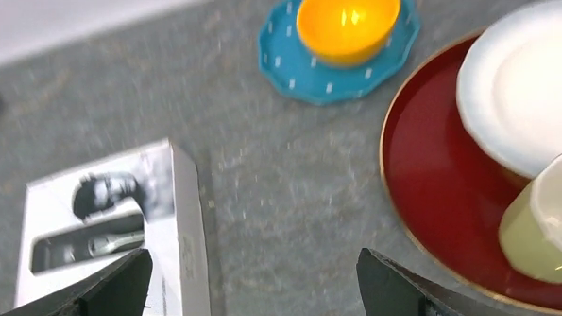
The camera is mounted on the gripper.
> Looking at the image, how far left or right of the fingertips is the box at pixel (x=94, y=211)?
18.3 cm to the left
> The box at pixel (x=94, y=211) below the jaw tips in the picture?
no
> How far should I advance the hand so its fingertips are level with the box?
19.0 cm
